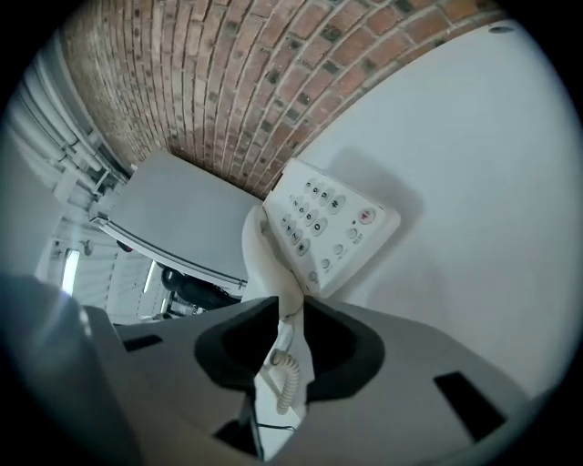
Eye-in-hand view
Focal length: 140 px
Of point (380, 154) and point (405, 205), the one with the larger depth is point (380, 154).
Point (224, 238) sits 0.684 metres from the camera.
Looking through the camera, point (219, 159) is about 0.658 metres away.
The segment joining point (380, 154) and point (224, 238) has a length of 0.722 metres.
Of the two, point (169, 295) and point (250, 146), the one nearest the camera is point (250, 146).
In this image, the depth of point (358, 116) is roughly 0.239 metres.
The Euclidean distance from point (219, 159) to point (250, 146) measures 0.254 metres.
